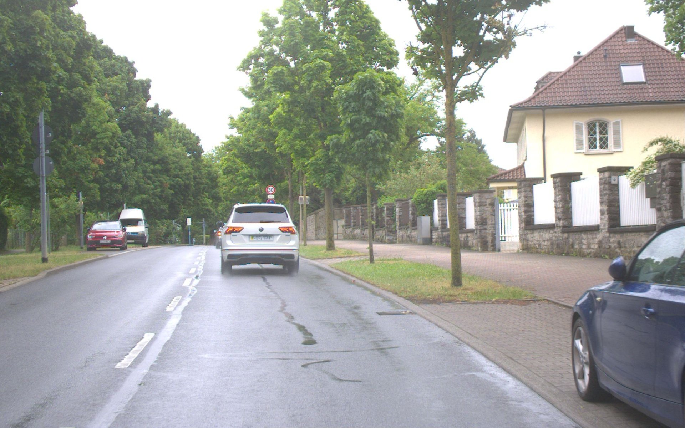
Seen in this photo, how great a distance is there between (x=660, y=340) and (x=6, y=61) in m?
23.7

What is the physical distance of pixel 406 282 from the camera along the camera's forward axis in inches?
886

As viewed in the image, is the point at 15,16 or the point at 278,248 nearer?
the point at 278,248

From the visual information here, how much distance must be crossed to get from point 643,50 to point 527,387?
5429 cm

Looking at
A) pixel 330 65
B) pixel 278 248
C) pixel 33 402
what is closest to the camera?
pixel 33 402

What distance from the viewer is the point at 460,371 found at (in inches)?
440

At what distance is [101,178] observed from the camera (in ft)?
224

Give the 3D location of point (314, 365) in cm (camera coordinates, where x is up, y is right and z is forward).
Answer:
(-145, -24, 1149)

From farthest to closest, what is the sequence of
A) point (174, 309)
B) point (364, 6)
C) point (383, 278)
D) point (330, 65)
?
point (364, 6) > point (330, 65) > point (383, 278) > point (174, 309)

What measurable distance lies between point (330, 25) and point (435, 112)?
37098 millimetres

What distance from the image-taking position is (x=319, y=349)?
12770mm

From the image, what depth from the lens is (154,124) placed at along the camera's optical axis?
7906 cm

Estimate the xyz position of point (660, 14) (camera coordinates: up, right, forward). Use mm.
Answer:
(3948, 6521, 24867)

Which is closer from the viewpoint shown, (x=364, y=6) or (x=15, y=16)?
(x=15, y=16)

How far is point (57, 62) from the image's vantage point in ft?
94.5

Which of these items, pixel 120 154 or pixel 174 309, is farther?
pixel 120 154

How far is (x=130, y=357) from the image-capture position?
1209 centimetres

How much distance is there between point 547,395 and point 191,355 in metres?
4.20

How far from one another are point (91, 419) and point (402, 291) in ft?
41.0

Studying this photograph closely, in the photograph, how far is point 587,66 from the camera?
61.3 m

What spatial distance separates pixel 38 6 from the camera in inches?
1236

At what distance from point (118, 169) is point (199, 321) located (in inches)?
2153

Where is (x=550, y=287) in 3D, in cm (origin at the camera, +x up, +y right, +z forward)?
(-124, 337, 1959)
